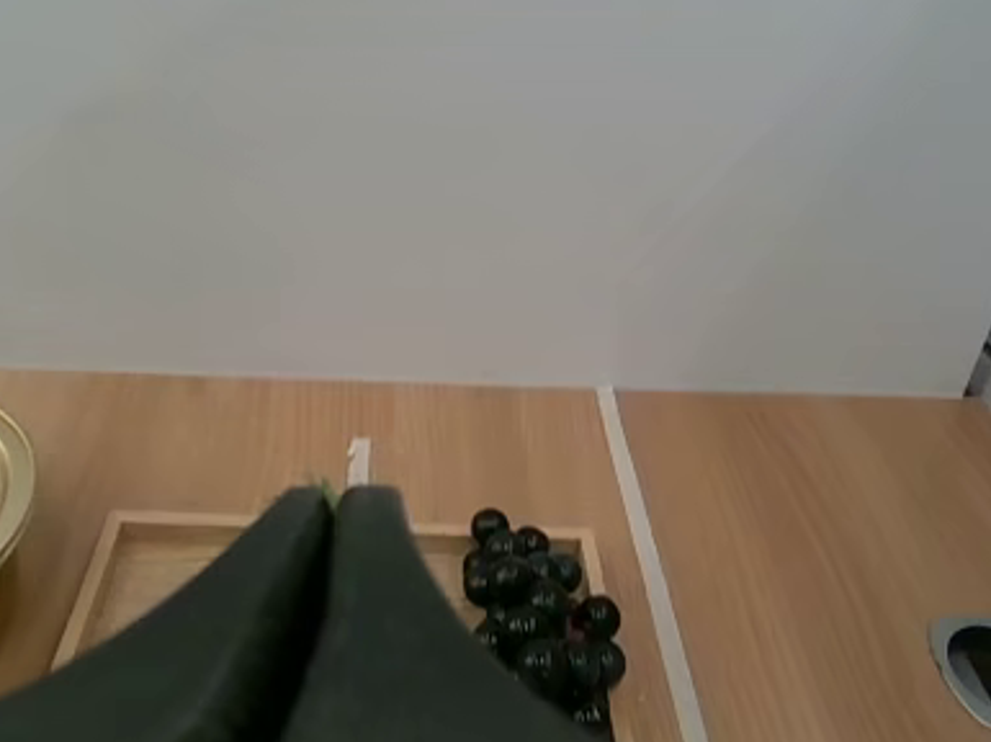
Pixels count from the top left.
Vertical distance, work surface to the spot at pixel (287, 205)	13.3 centimeters
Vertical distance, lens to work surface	42.6 centimeters
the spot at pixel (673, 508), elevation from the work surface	0.0 centimeters
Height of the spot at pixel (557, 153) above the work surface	17.5 centimeters
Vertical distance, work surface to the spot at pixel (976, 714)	0.0 centimeters
